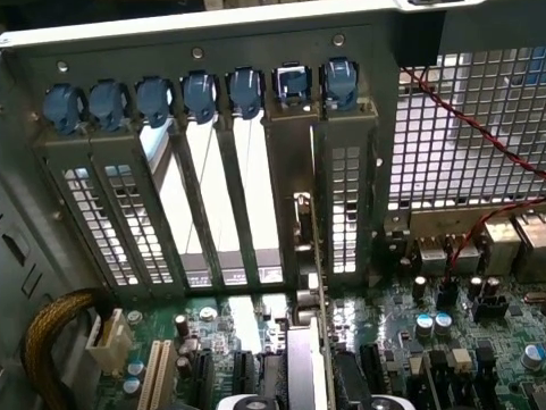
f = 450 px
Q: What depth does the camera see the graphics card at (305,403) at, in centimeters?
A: 13.3 centimetres
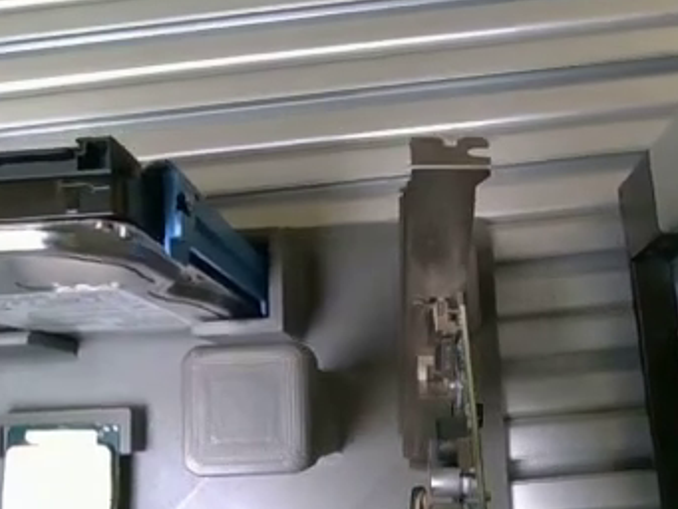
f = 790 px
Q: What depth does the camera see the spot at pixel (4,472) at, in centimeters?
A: 30.4 centimetres
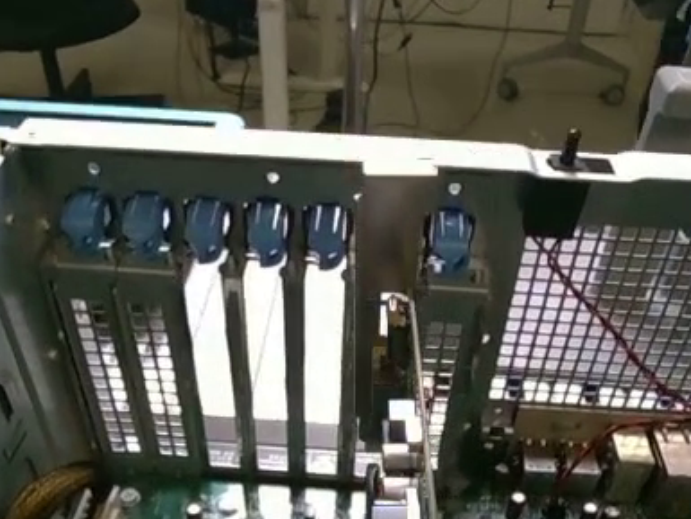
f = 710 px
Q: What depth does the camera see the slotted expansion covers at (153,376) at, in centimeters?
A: 26.2 centimetres
